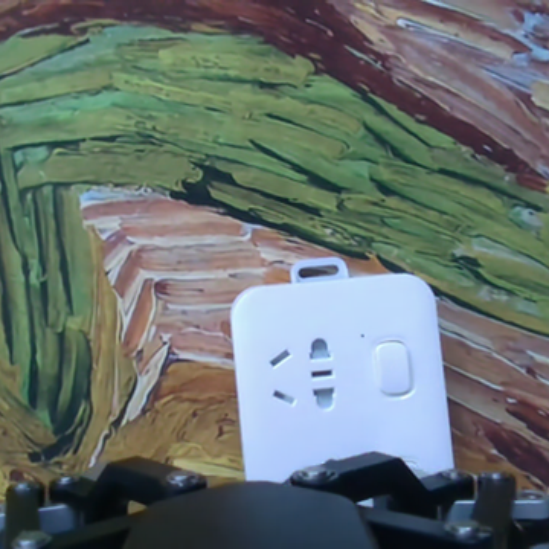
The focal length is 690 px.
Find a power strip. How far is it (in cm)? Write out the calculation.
Position in the image: (336, 333)
Edge pixels: (236, 378), (441, 360)
Apparent size = √((441 - 236)² + (378 - 360)²) = 206 px
True size ≈ 7.1 cm
Depth = focal length × true size / apparent size = 690 × 7.1 / 206 = 23.8 cm
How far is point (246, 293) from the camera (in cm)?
23.6
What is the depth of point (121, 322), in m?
0.261
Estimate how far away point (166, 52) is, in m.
0.264
